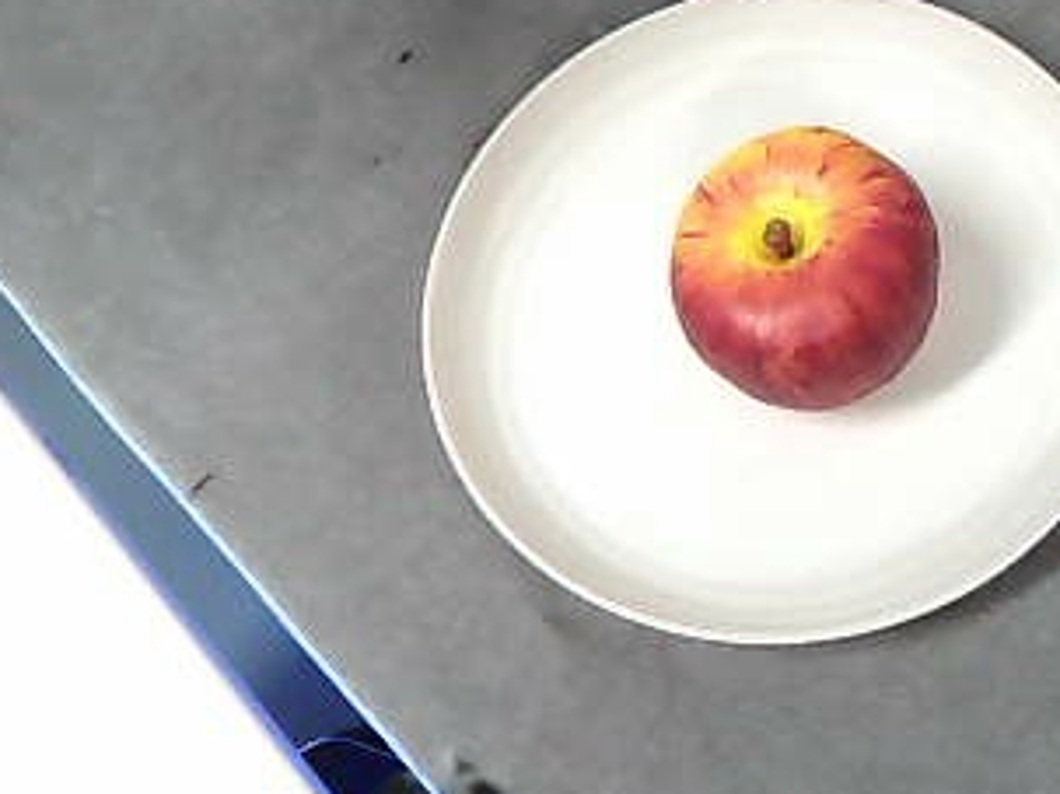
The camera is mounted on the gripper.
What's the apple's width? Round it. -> I'd say 7 cm.
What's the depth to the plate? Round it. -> 45 cm.
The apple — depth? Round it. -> The depth is 41 cm.
